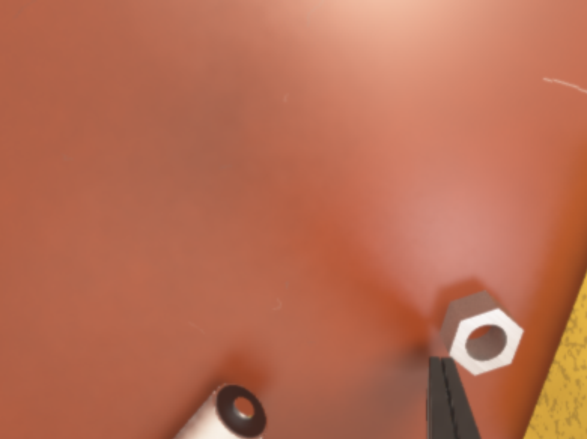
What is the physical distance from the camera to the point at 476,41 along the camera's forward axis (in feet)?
0.36

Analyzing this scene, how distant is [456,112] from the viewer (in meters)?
0.12

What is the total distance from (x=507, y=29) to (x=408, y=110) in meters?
0.03

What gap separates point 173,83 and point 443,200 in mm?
75

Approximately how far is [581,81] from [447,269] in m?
0.06

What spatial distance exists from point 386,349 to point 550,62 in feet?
0.31

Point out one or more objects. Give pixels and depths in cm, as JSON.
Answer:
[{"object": "nut", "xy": [486, 345], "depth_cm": 13.9}]

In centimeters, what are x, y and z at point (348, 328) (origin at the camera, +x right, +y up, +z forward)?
(1.7, -3.2, 14.2)

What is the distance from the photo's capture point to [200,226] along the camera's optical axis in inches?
5.10

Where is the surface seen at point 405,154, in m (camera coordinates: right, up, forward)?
(0.030, 0.017, 0.121)

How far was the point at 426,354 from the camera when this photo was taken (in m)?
0.14

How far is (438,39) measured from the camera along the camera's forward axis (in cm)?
11.0

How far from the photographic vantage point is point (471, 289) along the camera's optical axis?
137mm

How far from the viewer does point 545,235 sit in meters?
0.13

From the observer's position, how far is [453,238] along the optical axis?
5.13 inches
